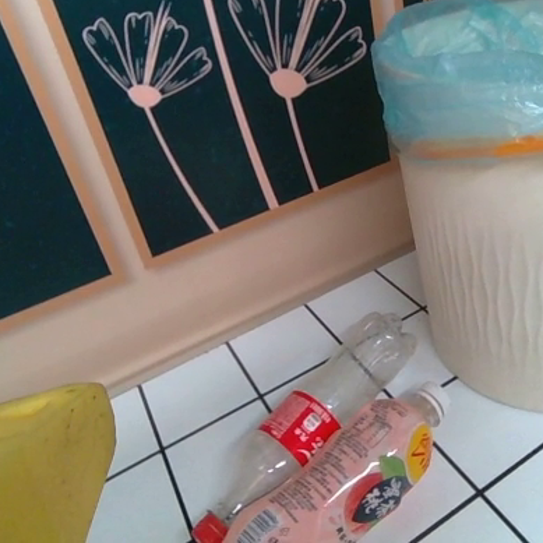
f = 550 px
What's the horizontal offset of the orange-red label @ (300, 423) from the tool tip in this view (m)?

0.039 m to the left

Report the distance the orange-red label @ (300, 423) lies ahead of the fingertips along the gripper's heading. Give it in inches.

9.7 in

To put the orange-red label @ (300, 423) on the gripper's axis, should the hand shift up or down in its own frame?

down

